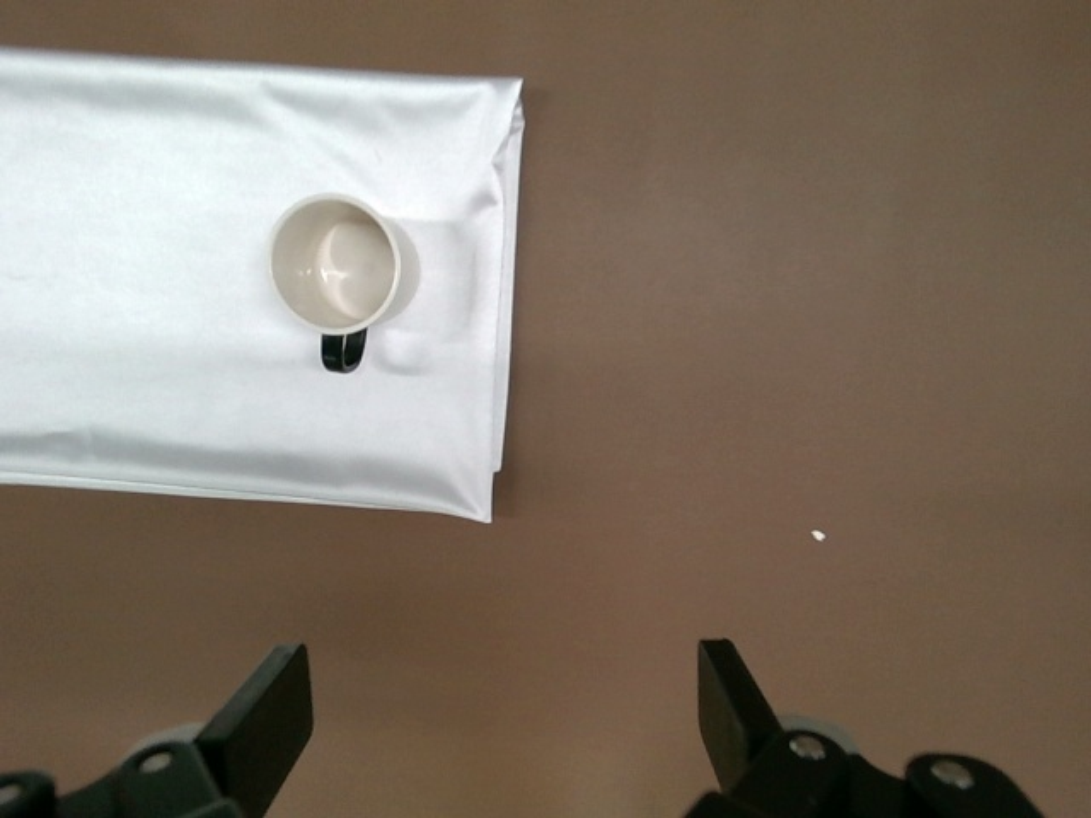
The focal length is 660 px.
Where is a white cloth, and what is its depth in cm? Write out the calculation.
Location: (161, 374)
Opposite edges: (237, 496), (262, 67)
Span in the image = √((262 − 237)² + (496 − 67)²) = 430 px
Real span ≈ 34.6 cm
Depth = focal length × real span ÷ span in the image = 660 × 34.6 ÷ 430 = 53.1 cm
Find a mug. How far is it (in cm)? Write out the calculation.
Location: (334, 254)
Opposite edges: (297, 202), (374, 321)
Span in the image = √((374 − 297)² + (321 − 202)²) = 142 px
Real span ≈ 10.9 cm
Depth = focal length × real span ÷ span in the image = 660 × 10.9 ÷ 142 = 50.7 cm
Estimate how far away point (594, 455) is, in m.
0.555
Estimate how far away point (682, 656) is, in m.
0.581
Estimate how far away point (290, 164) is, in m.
0.520
